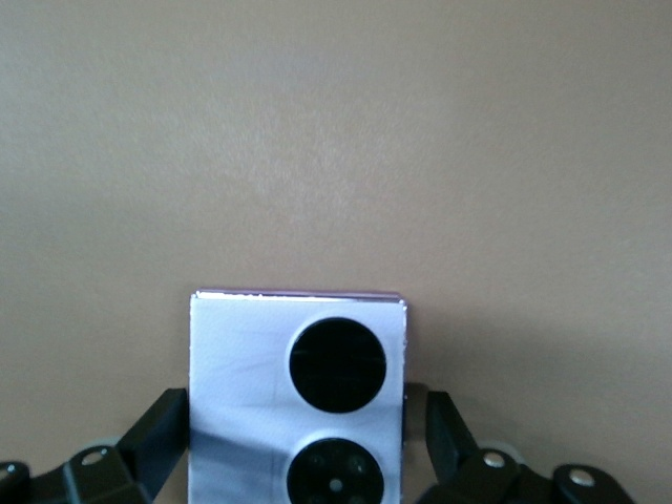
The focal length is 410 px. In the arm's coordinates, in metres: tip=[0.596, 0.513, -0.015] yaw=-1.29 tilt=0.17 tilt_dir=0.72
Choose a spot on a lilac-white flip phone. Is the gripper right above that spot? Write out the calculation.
Lilac-white flip phone: at (296, 397)
Where the gripper would land: (311, 401)
Error right in the picture ≈ -0.002 m
Error up in the picture ≈ 0.010 m
Picture right, in the arm's axes = (cos(yaw), sin(yaw)) = (cos(-1.29), sin(-1.29)) = (0.277, -0.961)
Picture up, in the arm's axes = (-sin(yaw), cos(yaw)) = (0.961, 0.277)
Move = error right × picture right + error up × picture up = -0.002 × (0.277, -0.961) + 0.010 × (0.961, 0.277) = (0.009, 0.005) m
Target = tip + move = (0.596, 0.513) + (0.009, 0.005) = (0.605, 0.518) m
Length of the move = √(0.009² + 0.005²) = 0.010 m
Lined up (within 0.02 m)? 0.010 < 0.02, so yes
